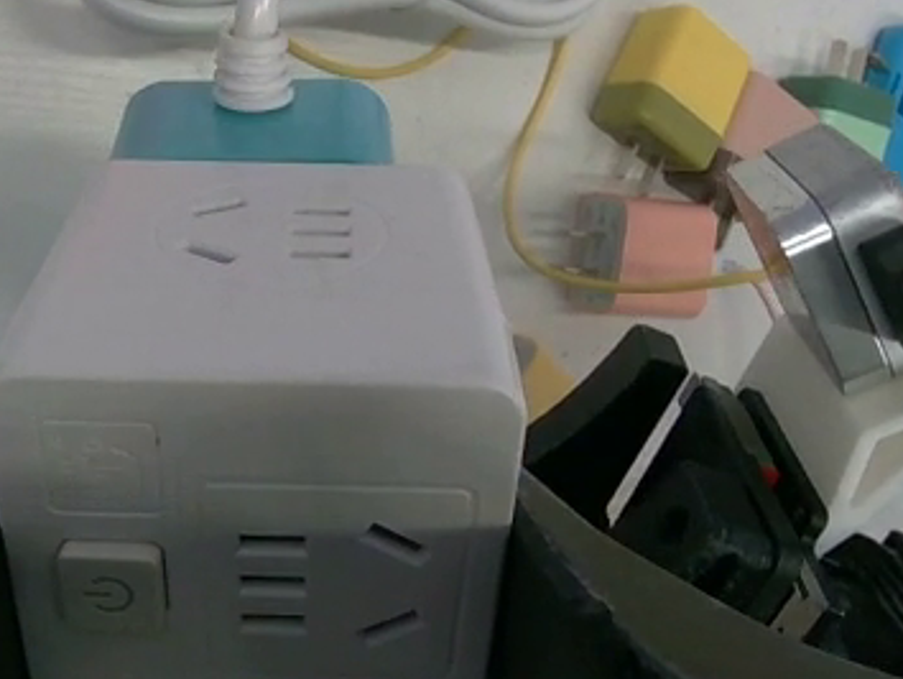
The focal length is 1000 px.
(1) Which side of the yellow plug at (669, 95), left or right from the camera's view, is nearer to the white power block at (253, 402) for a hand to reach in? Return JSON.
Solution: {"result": "left"}
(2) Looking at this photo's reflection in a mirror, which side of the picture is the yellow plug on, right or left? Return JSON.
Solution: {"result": "left"}
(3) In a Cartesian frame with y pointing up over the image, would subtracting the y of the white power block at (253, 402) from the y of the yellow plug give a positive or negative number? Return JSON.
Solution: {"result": "positive"}
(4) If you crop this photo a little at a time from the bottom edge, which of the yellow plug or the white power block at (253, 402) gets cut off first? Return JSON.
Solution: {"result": "the white power block"}
